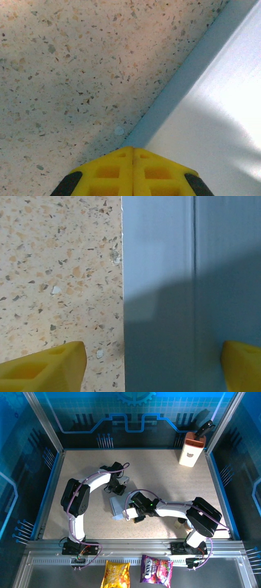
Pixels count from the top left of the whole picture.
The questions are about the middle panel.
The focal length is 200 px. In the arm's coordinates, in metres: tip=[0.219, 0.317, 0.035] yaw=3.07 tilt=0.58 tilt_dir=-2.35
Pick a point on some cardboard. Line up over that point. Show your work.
Cardboard: at (216, 254)
Spot straight below the gripper: (153, 351)
Gap right in the image ≈ 0.033 m
Gap up in the image ≈ 0.045 m
Image right, in the arm's axes = (cos(yaw), sin(yaw)) = (cos(3.07), sin(3.07)) = (-0.997, 0.072)
Image up, in the arm's axes = (-sin(yaw), cos(yaw)) = (-0.072, -0.997)
Move = gap right × image right + gap up × image up = 0.033 × (-0.997, 0.072) + 0.045 × (-0.072, -0.997) = (-0.036, -0.042) m
Goal = tip + move = (0.219, 0.317) + (-0.036, -0.042) = (0.183, 0.275) m
Distance to move = √((-0.036)² + (-0.042)²) = 0.055 m
Lined up before the move (within 0.02 m)? 0.055 ≥ 0.02, so no
